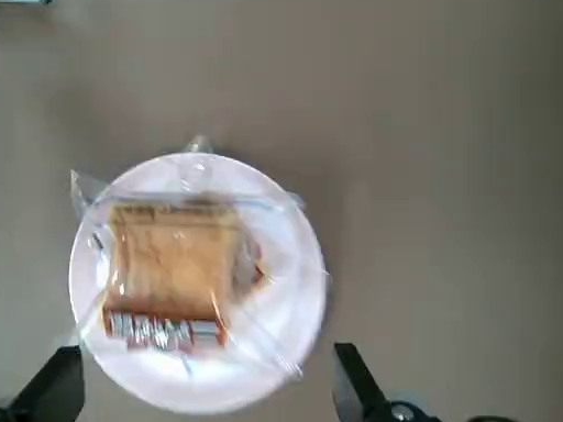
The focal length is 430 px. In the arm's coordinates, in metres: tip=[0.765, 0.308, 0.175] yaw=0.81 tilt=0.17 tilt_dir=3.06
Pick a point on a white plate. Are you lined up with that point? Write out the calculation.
White plate: at (214, 387)
Spot straight below the gripper: (229, 309)
Gap right in the image ≈ -0.023 m
Gap up in the image ≈ -0.081 m
Image right, in the arm's axes = (cos(yaw), sin(yaw)) = (cos(0.81), sin(0.81)) = (0.689, 0.724)
Image up, in the arm's axes = (-sin(yaw), cos(yaw)) = (-0.724, 0.689)
Move = gap right · image right + gap up · image up = -0.023 · (0.689, 0.724) + (-0.081) · (-0.724, 0.689) = (0.043, -0.072) m
New position = tip + move = (0.765, 0.308) + (0.043, -0.072) = (0.808, 0.236) m
Length of the move = √(0.043² + (-0.072)²) = 0.084 m
Lined up (within 0.02 m)? 0.084 ≥ 0.02, so no
